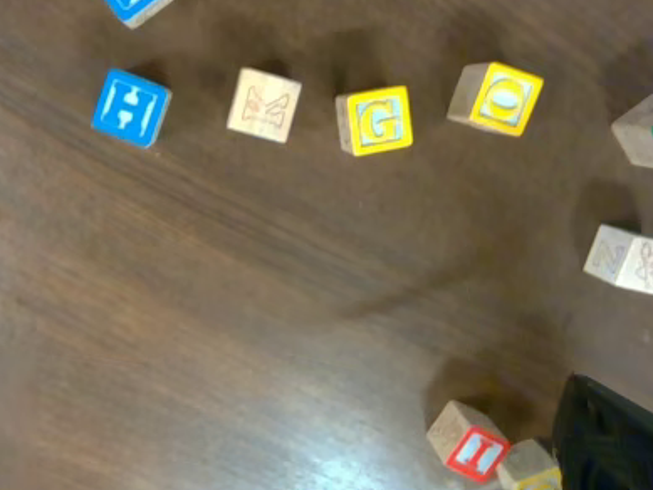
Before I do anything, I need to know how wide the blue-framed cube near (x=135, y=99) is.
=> 3 centimeters
